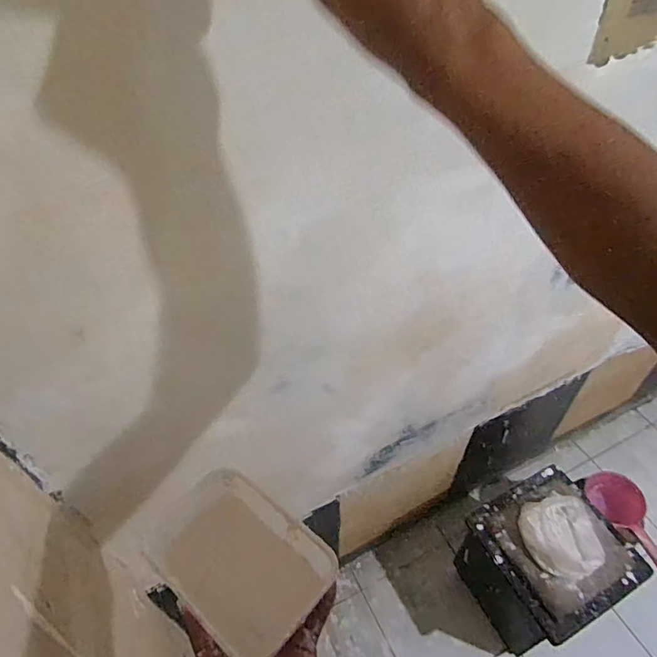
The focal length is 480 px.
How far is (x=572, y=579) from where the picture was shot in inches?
39.89

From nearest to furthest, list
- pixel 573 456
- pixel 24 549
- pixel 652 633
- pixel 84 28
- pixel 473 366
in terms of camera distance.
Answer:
pixel 84 28 → pixel 24 549 → pixel 473 366 → pixel 652 633 → pixel 573 456

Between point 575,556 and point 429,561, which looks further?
point 429,561

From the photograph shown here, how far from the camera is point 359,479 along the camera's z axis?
103.8cm

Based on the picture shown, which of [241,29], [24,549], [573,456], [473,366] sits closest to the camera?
[241,29]

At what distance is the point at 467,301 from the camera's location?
76.6cm

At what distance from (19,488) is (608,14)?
2.711 feet

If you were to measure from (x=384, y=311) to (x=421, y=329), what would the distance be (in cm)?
9.4

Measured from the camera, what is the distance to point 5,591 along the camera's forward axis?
42.2 cm

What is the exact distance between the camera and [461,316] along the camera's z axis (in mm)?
793

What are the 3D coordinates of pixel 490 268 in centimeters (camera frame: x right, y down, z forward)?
(24.2, -9.0, 72.2)

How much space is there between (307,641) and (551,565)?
2.637 ft

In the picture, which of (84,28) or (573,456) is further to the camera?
(573,456)

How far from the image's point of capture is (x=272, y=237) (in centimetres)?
49.9

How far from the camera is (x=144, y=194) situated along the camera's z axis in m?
0.41

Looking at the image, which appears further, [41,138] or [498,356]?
[498,356]

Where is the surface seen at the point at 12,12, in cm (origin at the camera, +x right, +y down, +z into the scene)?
(-19.6, -19.5, 29.8)

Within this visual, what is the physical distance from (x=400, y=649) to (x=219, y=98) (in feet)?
4.55

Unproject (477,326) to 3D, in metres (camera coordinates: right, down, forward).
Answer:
(0.260, -0.004, 0.841)

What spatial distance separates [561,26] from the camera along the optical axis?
49.7cm

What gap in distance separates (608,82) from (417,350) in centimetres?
44.1

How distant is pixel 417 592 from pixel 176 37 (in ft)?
4.89

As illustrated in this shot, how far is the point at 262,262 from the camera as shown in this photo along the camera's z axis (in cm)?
51.7
